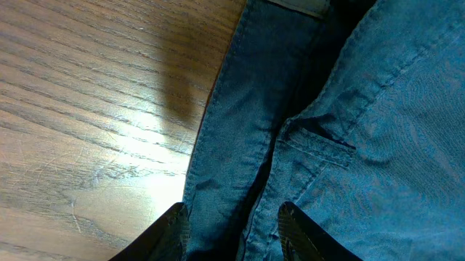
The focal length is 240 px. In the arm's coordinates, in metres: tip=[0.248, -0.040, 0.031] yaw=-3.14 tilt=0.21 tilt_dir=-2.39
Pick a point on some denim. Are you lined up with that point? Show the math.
Denim: pixel (356, 156)
Where the gripper would land: (221, 166)
Error right in the picture ≈ 0.078 m
Error up in the picture ≈ 0.006 m
Picture right, in the arm's axes = (cos(yaw), sin(yaw)) = (cos(-3.14), sin(-3.14)) = (-1.000, -0.002)
Picture up, in the arm's axes = (-sin(yaw), cos(yaw)) = (0.002, -1.000)
Move = error right × picture right + error up × picture up = 0.078 × (-1.000, -0.002) + 0.006 × (0.002, -1.000) = (-0.078, -0.006) m
Goal = tip + move = (0.248, -0.040) + (-0.078, -0.006) = (0.170, -0.046) m
Distance to move = √((-0.078)² + (-0.006)²) = 0.078 m
Lined up (within 0.02 m)? 0.078 ≥ 0.02, so no
